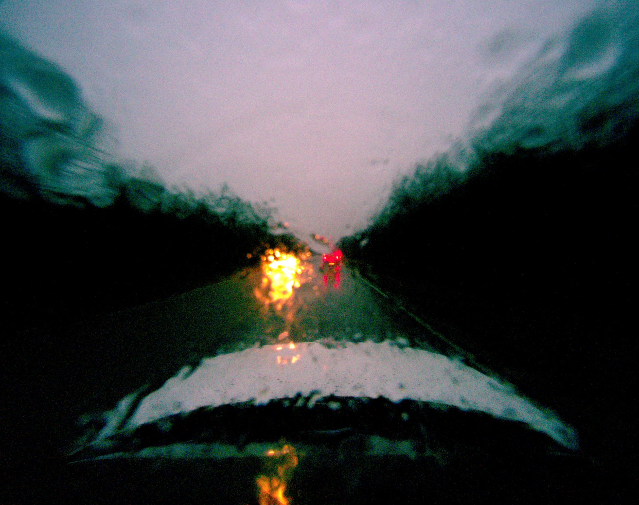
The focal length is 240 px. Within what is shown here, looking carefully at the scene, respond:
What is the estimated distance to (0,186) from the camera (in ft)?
27.8

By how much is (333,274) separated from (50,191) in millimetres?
17782

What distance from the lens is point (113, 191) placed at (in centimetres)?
1438

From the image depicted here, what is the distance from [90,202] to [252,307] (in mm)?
12661

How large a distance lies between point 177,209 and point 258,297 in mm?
13695

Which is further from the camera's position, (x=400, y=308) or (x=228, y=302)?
(x=228, y=302)

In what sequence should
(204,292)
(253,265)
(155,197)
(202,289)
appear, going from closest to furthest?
(204,292) < (202,289) < (155,197) < (253,265)

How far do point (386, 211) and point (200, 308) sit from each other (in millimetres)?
23280

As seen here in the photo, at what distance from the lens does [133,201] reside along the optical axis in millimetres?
12948

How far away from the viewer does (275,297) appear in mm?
8204

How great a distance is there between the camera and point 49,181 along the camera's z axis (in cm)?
899

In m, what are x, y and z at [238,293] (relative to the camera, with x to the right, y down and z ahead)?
(-3.33, 1.63, 9.35)

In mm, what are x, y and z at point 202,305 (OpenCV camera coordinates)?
(-3596, 1594, 7088)

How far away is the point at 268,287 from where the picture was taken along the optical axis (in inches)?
423

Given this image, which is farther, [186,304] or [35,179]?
[35,179]

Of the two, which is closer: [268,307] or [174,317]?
[174,317]

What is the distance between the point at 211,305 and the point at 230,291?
260cm

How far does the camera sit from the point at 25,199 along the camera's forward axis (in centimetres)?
1010

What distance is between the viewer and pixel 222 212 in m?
24.7

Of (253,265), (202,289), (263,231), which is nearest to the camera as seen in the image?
(202,289)

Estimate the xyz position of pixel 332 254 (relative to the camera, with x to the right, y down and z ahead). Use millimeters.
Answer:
(809, 351, 22415)

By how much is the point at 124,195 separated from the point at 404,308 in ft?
48.4

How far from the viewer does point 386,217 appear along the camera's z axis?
29236mm
